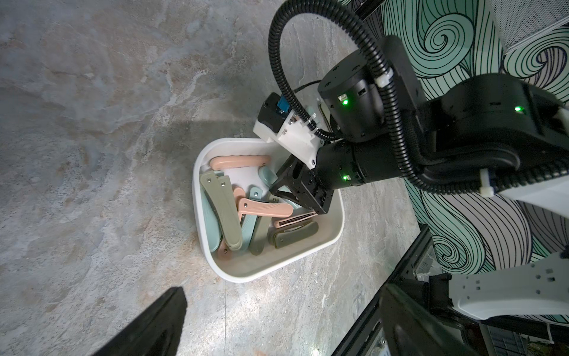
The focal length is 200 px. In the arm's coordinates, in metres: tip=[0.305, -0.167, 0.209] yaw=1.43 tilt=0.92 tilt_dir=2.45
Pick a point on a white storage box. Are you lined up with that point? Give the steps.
White storage box: at (261, 271)
Spot straight below the gripper: (191, 263)
Offset right in the picture: about 0.073 m
Offset up in the picture: about -0.011 m
Picture right, in the arm's axes = (cos(yaw), sin(yaw)) = (cos(1.43), sin(1.43)) = (0.140, 0.990)
Picture up, in the arm's axes = (-sin(yaw), cos(yaw)) = (-0.990, 0.140)
Move = offset right * picture right + offset up * picture up = 0.073 * (0.140, 0.990) + (-0.011) * (-0.990, 0.140) = (0.021, 0.071) m
Goal = tip + move = (0.305, -0.167) + (0.021, 0.071) = (0.326, -0.096) m
Length of the move = sqrt(0.021^2 + 0.071^2) = 0.074 m
Lined up (within 0.02 m)? 0.074 >= 0.02, so no
